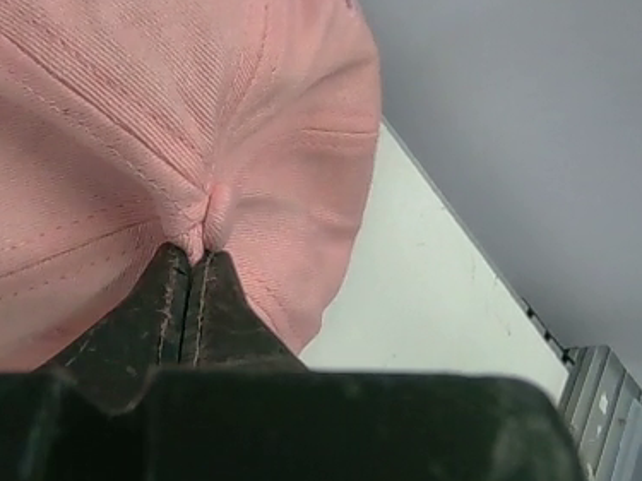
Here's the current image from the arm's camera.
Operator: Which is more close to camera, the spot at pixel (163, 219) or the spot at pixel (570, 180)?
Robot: spot at pixel (163, 219)
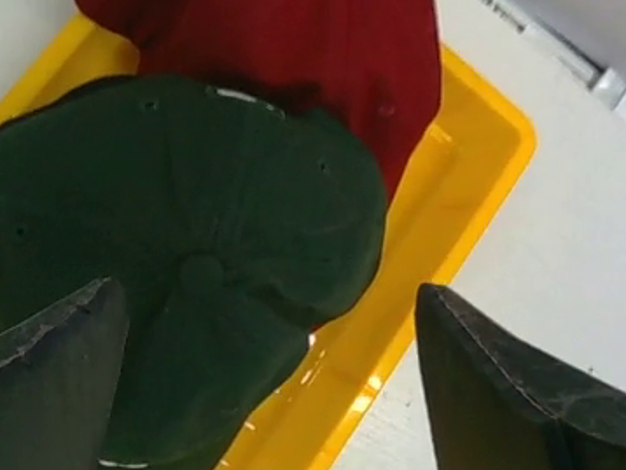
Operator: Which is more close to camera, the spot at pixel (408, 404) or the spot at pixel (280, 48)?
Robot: spot at pixel (280, 48)
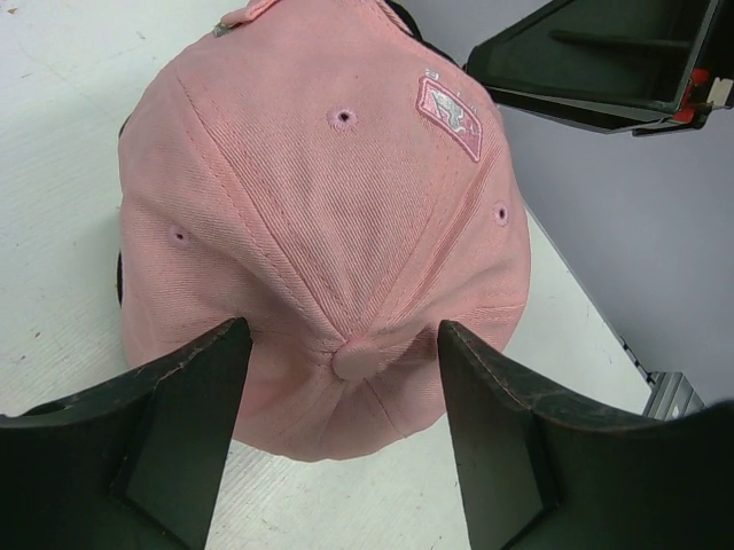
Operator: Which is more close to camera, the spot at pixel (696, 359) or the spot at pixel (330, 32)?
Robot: spot at pixel (330, 32)
